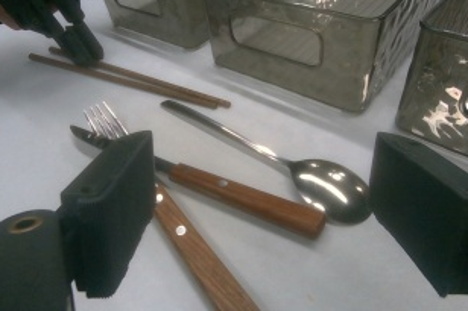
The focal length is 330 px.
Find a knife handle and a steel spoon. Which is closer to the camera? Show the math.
Knife handle: at (292, 216), depth ≈ 17.8 cm
Steel spoon: at (332, 188), depth ≈ 20.0 cm
Comparison: 17.8 < 20.0
Closer to the camera: knife handle
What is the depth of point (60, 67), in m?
0.35
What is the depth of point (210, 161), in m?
0.23
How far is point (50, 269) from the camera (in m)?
0.05
